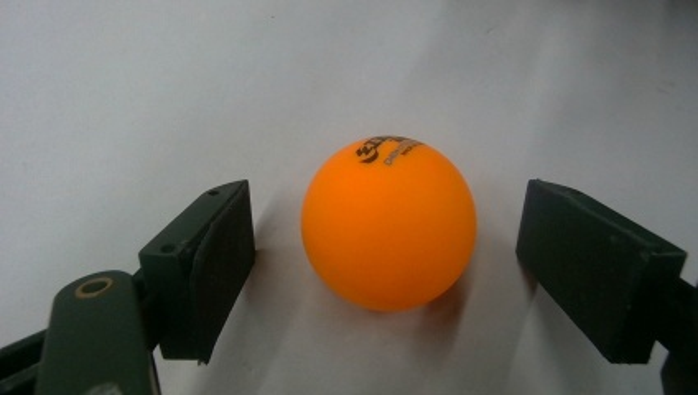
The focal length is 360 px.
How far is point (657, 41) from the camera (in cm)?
13.8
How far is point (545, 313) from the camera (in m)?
0.093
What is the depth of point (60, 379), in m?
0.042
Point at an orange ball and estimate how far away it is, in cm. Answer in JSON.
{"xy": [389, 224], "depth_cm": 6.6}
